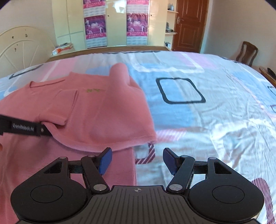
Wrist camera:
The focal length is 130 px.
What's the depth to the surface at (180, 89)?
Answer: 30.3 centimetres
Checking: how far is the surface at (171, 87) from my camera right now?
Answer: 30.9 centimetres
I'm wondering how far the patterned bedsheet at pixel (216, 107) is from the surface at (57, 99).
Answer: 36.4 centimetres
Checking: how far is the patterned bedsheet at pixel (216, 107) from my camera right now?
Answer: 26.2 centimetres
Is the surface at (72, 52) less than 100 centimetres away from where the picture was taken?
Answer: no
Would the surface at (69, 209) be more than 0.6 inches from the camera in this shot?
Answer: yes
